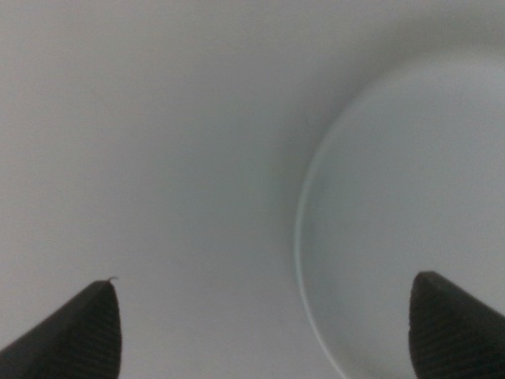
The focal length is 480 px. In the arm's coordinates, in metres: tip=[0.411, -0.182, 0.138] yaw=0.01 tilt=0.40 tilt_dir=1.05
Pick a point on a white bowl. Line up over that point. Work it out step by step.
White bowl: at (460, 211)
Going straight down, the gripper lands at: (208, 246)
Offset right in the image ≈ 0.135 m
Offset up in the image ≈ 0.013 m
Image right, in the arm's axes = (cos(yaw), sin(yaw)) = (cos(0.01), sin(0.01)) = (1.000, 0.010)
Image up, in the arm's axes = (-sin(yaw), cos(yaw)) = (-0.010, 1.000)
Move = offset right × image right + offset up × image up = 0.135 × (1.000, 0.010) + 0.013 × (-0.010, 1.000) = (0.135, 0.014) m
New position = tip + move = (0.411, -0.182) + (0.135, 0.014) = (0.546, -0.168) m
Length of the move = √(0.135² + 0.014²) = 0.136 m
Lined up already (within 0.02 m)? 0.136 ≥ 0.02, so no
